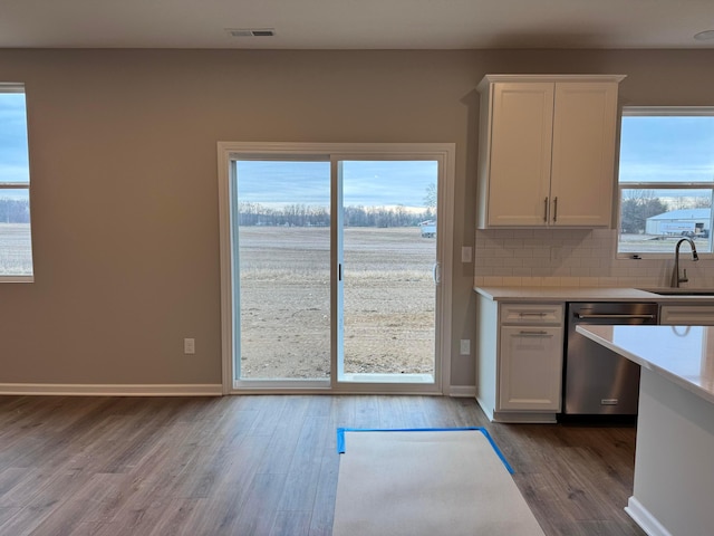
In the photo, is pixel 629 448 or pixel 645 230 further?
pixel 645 230

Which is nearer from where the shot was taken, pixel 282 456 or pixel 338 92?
pixel 282 456

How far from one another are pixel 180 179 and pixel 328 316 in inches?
61.5

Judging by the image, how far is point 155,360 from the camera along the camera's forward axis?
3.64m

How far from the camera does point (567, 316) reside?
9.91 feet

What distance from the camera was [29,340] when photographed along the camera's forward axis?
11.9ft

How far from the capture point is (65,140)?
3.47 metres

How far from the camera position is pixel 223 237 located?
3525 mm

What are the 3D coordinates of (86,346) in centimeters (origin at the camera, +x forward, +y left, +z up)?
(363, 215, -62)

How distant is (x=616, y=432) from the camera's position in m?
3.00

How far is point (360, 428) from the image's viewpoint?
3.03m

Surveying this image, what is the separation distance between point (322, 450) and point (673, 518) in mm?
1727

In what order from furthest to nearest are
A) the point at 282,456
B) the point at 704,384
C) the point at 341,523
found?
the point at 282,456 → the point at 341,523 → the point at 704,384

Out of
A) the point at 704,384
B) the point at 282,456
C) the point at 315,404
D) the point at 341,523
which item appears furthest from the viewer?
the point at 315,404

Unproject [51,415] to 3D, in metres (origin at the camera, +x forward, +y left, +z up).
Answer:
(3.23, 2.15, -1.04)

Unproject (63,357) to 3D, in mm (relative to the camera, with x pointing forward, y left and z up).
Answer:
(3639, 2340, -715)

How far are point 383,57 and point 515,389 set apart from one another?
2565 millimetres

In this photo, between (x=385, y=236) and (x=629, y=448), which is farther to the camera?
(x=385, y=236)

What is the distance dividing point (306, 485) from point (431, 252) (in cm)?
195

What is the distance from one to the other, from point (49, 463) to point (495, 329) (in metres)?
2.82

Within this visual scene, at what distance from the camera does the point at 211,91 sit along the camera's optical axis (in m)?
3.45

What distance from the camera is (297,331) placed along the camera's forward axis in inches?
146

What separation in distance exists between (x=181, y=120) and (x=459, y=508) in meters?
3.17
